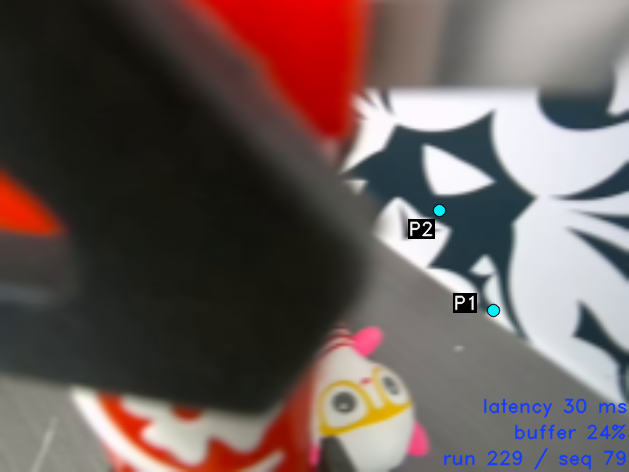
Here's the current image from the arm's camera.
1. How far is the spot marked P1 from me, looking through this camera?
About 64.6cm.
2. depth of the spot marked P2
About 63.4cm.
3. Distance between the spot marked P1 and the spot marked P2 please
About 18.3cm.
